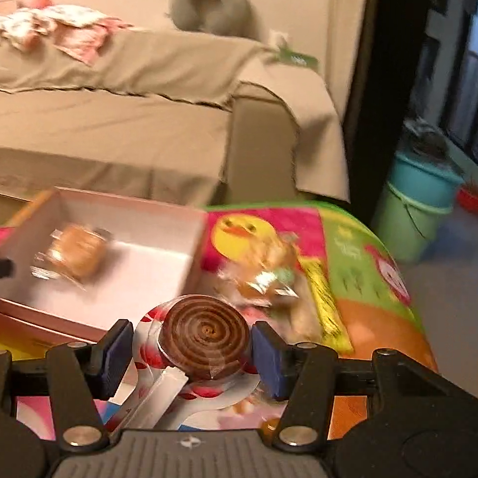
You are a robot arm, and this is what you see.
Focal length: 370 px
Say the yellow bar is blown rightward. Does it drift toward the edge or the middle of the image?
the edge

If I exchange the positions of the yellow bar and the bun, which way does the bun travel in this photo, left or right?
right

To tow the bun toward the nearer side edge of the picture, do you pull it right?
no

